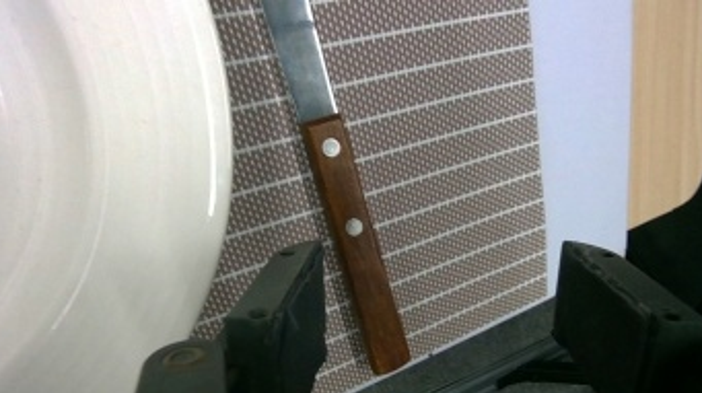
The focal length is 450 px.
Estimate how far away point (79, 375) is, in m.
0.11
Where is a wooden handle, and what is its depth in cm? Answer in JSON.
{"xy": [326, 138], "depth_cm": 14.1}
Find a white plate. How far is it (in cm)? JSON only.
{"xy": [99, 128], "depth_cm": 10.1}
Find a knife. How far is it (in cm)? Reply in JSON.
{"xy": [385, 348], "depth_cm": 17.0}
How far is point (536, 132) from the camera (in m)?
0.19
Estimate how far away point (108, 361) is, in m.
0.11
